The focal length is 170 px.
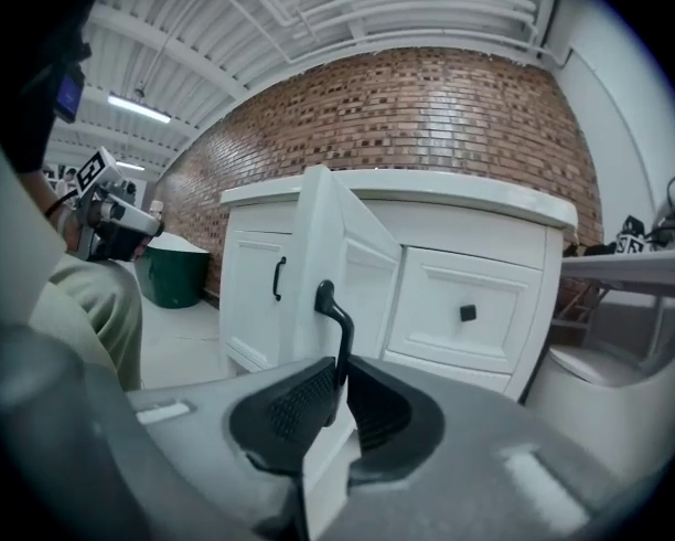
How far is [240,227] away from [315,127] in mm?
976

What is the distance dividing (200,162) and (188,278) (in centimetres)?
172.2

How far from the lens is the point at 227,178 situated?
1.34m

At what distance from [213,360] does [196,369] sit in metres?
0.11

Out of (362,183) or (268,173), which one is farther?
(268,173)

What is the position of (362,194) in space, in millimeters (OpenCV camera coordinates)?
(54, -165, 342)

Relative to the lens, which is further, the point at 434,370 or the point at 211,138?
the point at 211,138

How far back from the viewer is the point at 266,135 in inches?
45.59

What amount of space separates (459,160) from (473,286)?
79.2 cm

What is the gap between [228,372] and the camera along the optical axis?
594 mm

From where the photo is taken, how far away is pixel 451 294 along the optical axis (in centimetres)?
28.6

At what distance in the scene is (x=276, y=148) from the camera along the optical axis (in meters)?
1.10

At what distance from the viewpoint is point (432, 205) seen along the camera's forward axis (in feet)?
0.99

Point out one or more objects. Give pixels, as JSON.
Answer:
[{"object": "curved black metal door handle", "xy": [346, 324]}]

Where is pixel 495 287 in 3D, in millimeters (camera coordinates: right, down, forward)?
(306, 33, 248)

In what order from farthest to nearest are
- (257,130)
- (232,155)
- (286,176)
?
(232,155)
(257,130)
(286,176)

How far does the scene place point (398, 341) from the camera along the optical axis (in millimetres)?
327

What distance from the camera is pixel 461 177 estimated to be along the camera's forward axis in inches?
9.54
